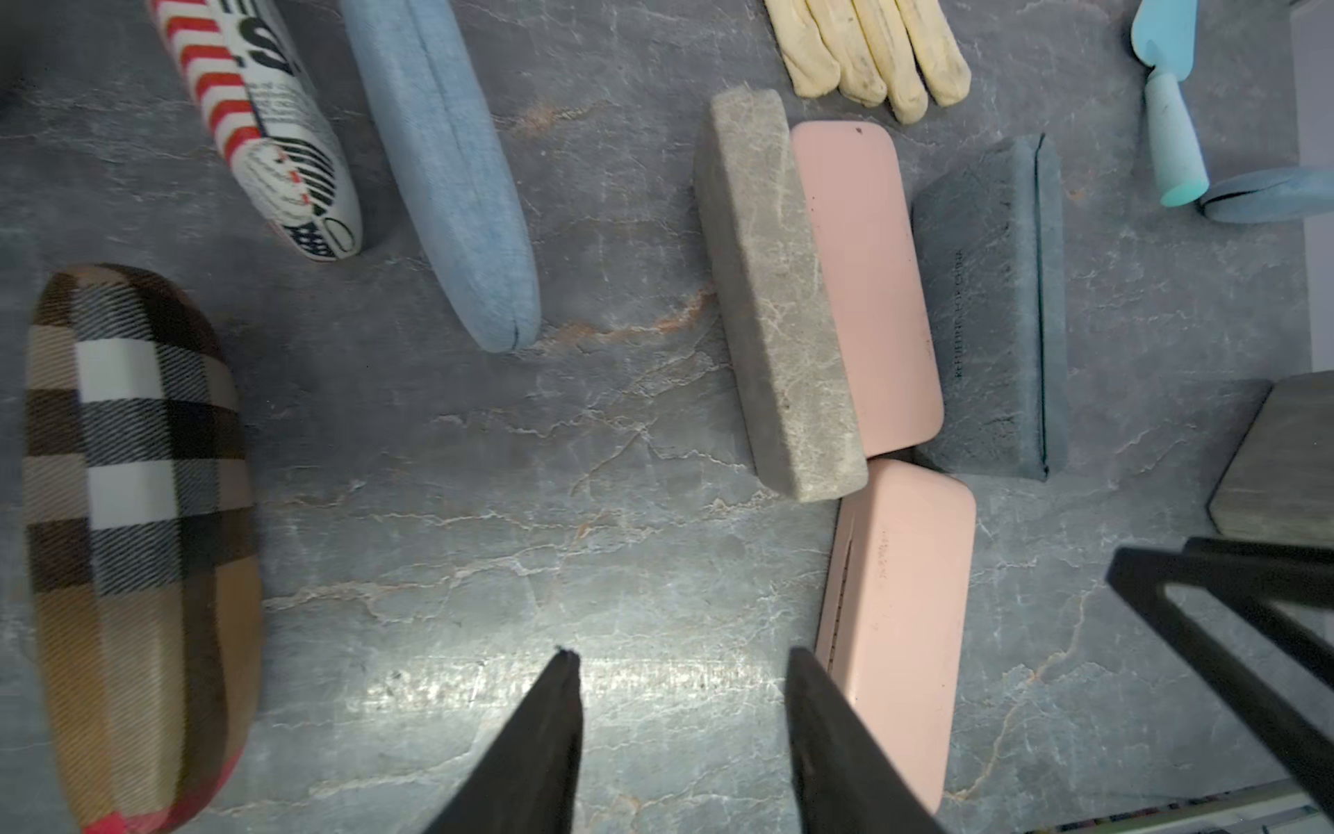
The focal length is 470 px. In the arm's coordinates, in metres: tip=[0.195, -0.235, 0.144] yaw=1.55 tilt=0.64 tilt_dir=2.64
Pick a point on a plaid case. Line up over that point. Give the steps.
Plaid case: at (137, 540)
Going straight down, the gripper lands at: (578, 552)
Gap right in the image ≈ -0.128 m
Gap up in the image ≈ 0.020 m
Image right, in the arm's axes = (cos(yaw), sin(yaw)) = (cos(1.55), sin(1.55)) = (0.021, 1.000)
Image up, in the arm's axes = (-sin(yaw), cos(yaw)) = (-1.000, 0.021)
Move = gap right × image right + gap up × image up = -0.128 × (0.021, 1.000) + 0.020 × (-1.000, 0.021) = (-0.023, -0.128) m
Goal = tip + move = (0.195, -0.235) + (-0.023, -0.128) = (0.172, -0.363) m
Distance to move = √((-0.023)² + (-0.128)²) = 0.130 m
Lined up already (within 0.02 m)? 0.130 ≥ 0.02, so no
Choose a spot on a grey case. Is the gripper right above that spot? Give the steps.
Grey case: at (779, 304)
Going straight down, the gripper lands at: (578, 552)
Gap right in the image ≈ 0.067 m
Gap up in the image ≈ 0.097 m
Image right, in the arm's axes = (cos(yaw), sin(yaw)) = (cos(1.55), sin(1.55)) = (0.021, 1.000)
Image up, in the arm's axes = (-sin(yaw), cos(yaw)) = (-1.000, 0.021)
Move = gap right × image right + gap up × image up = 0.067 × (0.021, 1.000) + 0.097 × (-1.000, 0.021) = (-0.096, 0.069) m
Goal = tip + move = (0.195, -0.235) + (-0.096, 0.069) = (0.099, -0.166) m
Distance to move = √((-0.096)² + 0.069²) = 0.118 m
Lined up (within 0.02 m)? 0.118 ≥ 0.02, so no
